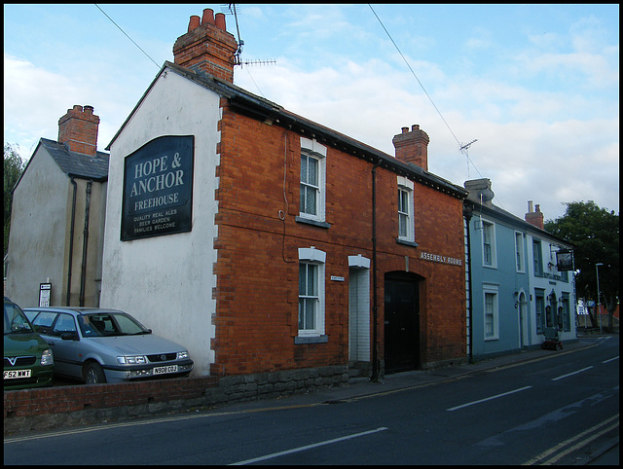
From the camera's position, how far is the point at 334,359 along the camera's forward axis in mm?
13508

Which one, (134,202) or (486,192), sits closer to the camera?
(134,202)

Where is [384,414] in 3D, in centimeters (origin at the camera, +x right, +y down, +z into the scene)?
(136, 333, 952)

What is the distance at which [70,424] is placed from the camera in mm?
8125

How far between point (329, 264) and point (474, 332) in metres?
9.61

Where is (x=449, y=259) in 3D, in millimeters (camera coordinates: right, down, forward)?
(5182, 934, 19297)

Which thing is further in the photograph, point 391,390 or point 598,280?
point 598,280

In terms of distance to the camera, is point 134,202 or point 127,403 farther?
point 134,202

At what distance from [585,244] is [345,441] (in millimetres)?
46389

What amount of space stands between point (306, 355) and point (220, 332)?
2.83 metres

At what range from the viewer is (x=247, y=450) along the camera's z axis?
6.58m

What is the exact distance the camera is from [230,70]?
13922 mm

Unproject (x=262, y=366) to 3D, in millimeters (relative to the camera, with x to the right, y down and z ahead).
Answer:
(-1101, 2953, 11484)

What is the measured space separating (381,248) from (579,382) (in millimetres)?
6500

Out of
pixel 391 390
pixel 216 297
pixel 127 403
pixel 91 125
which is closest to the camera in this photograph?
pixel 127 403

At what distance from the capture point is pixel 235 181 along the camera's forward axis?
11.4 m

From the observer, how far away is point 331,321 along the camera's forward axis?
13555 mm

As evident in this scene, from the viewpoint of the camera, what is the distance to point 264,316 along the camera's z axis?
11711 millimetres

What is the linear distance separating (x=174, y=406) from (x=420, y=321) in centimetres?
1009

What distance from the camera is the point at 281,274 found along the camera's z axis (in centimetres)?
1231

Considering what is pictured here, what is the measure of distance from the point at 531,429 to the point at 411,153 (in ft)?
46.9

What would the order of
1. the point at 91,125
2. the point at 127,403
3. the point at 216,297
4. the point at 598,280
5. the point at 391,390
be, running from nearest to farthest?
the point at 127,403 → the point at 216,297 → the point at 391,390 → the point at 91,125 → the point at 598,280

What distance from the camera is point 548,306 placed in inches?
1121
